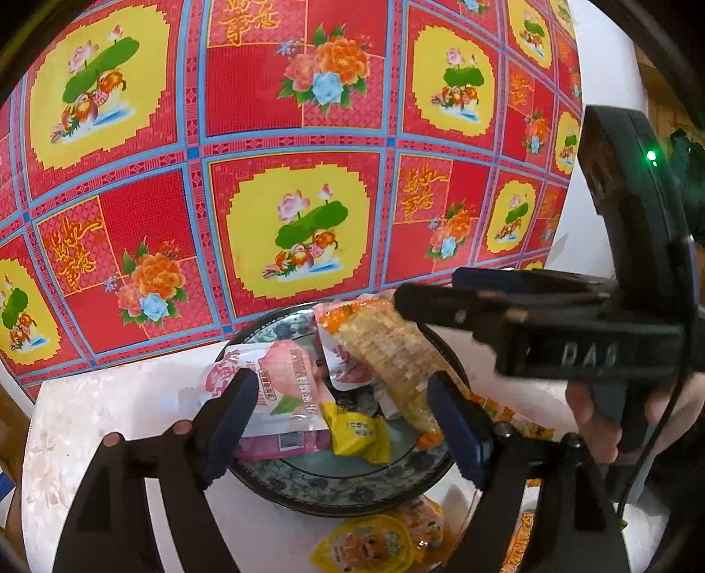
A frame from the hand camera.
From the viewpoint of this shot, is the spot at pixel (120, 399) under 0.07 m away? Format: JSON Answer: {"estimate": false}
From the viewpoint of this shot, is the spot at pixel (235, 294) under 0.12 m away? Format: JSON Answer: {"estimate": false}
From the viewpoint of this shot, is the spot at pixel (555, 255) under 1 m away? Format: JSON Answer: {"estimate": true}
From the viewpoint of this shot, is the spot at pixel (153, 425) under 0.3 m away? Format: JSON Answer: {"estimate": true}
